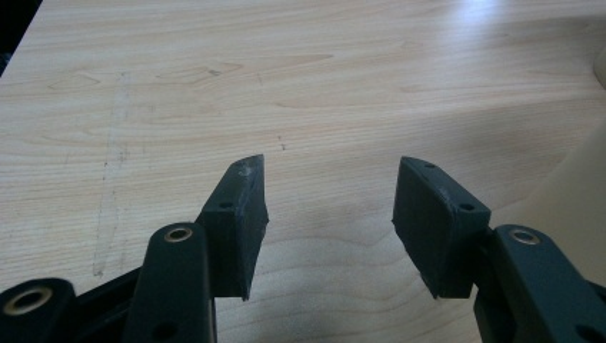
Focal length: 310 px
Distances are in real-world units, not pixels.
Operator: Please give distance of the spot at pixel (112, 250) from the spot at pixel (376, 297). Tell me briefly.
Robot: ~4.7 inches
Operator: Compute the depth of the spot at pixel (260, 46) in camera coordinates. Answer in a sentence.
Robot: That's 10.0 inches.
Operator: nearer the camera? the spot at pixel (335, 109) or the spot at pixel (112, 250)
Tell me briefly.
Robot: The spot at pixel (112, 250).
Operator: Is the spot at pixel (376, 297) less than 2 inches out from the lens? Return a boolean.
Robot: False
